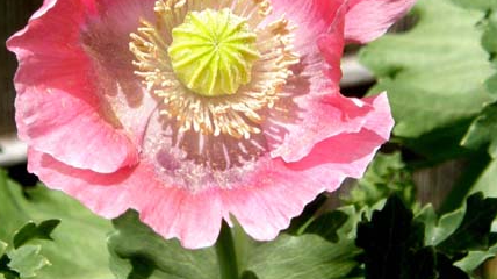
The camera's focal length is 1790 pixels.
The direct distance between the pink poppy flower seen at (214, 18) and the yellow-green stigma disc seen at (213, 51) works out to 0.9 centimeters.
The camera is separated from the pink poppy flower seen at (214, 18) by 40.4 centimeters.
From the look of it, the yellow-green stigma disc seen at (213, 51) is 39.9 centimeters from the camera.
